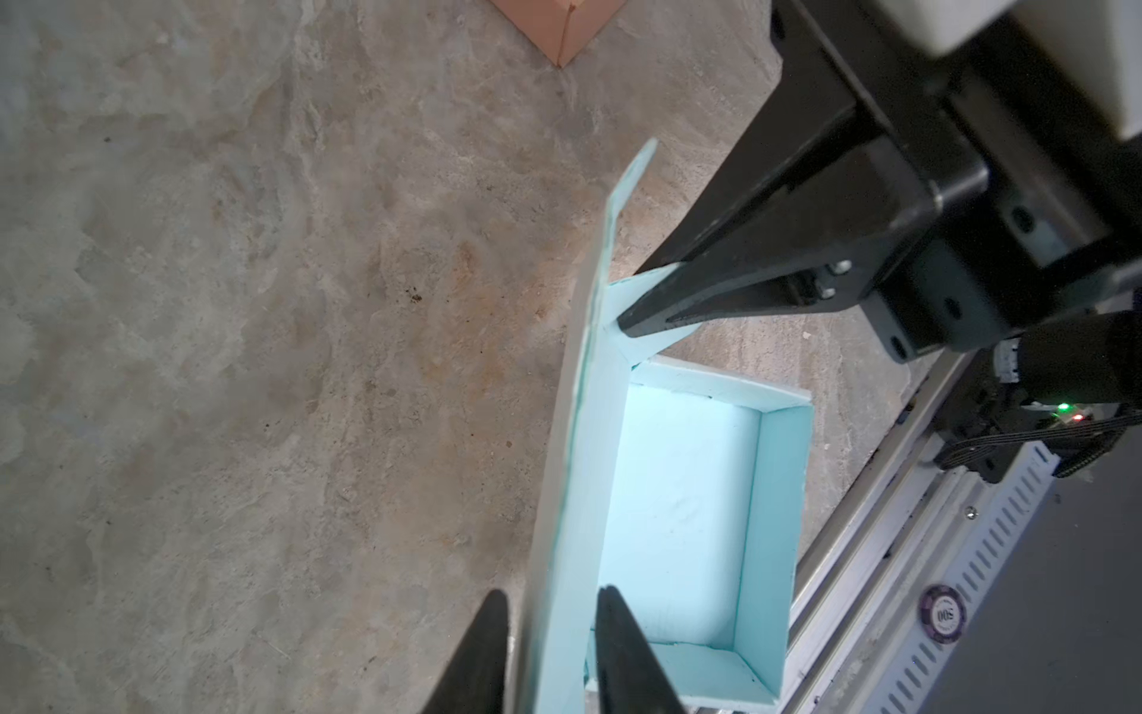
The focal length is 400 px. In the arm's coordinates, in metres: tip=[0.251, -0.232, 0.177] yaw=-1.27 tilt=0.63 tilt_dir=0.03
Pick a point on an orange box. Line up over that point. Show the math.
Orange box: pixel (561, 25)
Going straight down, the gripper lands at: (496, 500)
Offset right in the image ≈ 0.034 m
Offset up in the image ≈ 0.293 m
Image right, in the arm's axes = (cos(yaw), sin(yaw)) = (cos(-1.27), sin(-1.27)) = (0.296, -0.955)
Image up, in the arm's axes = (-sin(yaw), cos(yaw)) = (0.955, 0.296)
Move = offset right * image right + offset up * image up = 0.034 * (0.296, -0.955) + 0.293 * (0.955, 0.296) = (0.290, 0.054) m
New position = tip + move = (0.251, -0.232) + (0.290, 0.054) = (0.541, -0.178) m
Distance to move = sqrt(0.290^2 + 0.054^2) = 0.295 m
Already lined up (within 0.02 m)? 0.295 >= 0.02, so no
